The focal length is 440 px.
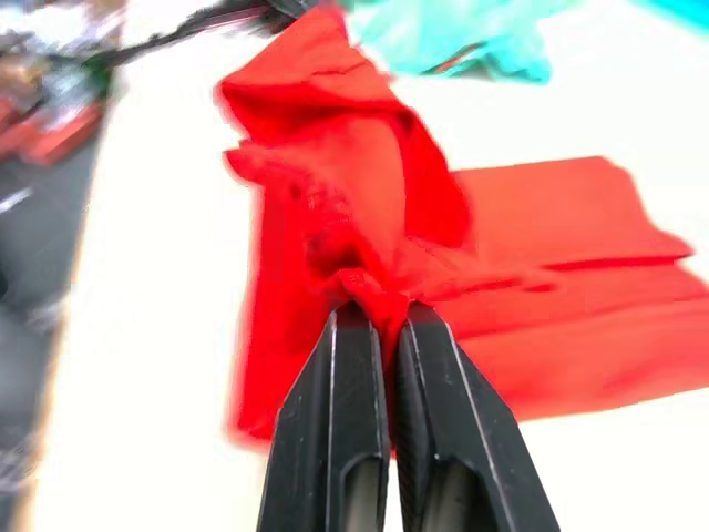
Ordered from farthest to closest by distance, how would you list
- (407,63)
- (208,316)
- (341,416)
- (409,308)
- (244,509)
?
(407,63) > (208,316) > (244,509) > (409,308) > (341,416)

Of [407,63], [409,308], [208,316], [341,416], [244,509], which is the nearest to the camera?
[341,416]

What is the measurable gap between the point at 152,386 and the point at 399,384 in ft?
0.580

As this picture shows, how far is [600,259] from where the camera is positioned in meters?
0.241

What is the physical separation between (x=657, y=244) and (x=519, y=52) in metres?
0.243

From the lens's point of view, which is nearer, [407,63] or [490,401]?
[490,401]

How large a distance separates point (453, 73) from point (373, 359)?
405 millimetres

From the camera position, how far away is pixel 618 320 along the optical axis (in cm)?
21.3

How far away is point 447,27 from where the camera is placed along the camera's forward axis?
41.6cm

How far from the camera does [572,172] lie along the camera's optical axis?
0.963 ft

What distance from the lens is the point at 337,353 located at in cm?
7.1

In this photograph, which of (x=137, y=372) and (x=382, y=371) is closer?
(x=382, y=371)

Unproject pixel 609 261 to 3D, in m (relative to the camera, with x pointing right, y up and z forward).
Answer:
(0.143, 0.001, 0.240)

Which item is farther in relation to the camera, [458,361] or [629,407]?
[629,407]

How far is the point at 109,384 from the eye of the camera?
21.0 centimetres

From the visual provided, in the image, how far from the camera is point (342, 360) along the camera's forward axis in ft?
0.227

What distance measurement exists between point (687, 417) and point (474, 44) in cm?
34.5

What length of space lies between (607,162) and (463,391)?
0.302 meters

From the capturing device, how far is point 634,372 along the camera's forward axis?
197 millimetres

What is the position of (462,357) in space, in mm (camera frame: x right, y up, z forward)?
(18, -15, 71)

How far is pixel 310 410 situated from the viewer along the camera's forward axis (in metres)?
0.063

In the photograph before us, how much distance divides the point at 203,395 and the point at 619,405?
0.189 m

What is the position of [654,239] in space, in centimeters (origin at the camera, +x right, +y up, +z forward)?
(17.6, 1.3, 25.2)
